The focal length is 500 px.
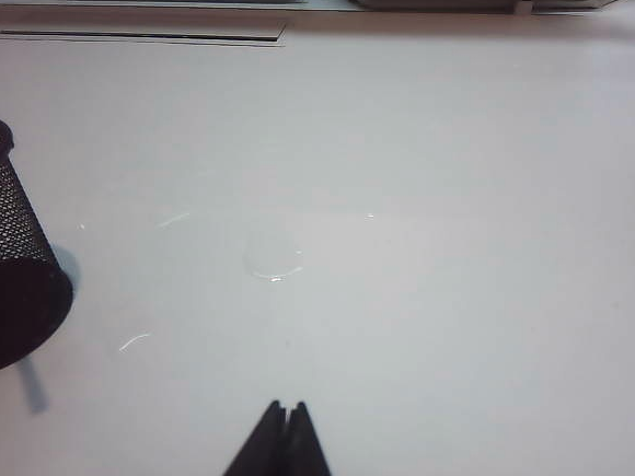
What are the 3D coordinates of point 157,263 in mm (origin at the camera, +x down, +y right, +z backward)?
(15, -98, -308)

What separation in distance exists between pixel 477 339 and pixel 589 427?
6.1 cm

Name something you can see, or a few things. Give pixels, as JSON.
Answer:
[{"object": "mesh holder", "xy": [7, 265]}]

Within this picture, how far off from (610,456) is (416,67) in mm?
442

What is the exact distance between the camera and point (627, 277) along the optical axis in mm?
286

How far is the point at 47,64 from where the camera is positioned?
576 millimetres

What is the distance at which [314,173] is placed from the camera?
0.38 m

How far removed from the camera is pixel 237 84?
0.52 metres

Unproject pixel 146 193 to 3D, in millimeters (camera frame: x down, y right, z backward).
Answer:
(-33, -125, -368)

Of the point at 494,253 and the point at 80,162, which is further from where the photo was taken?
the point at 80,162

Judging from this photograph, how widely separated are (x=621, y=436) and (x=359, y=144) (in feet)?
0.91

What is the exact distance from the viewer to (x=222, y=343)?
259 millimetres

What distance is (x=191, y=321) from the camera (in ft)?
0.89

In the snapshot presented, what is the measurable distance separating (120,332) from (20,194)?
3.38 inches

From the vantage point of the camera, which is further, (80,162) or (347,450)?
(80,162)

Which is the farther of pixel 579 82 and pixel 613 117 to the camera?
pixel 579 82

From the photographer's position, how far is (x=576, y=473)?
202 mm

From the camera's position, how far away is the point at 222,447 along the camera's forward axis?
0.22 metres
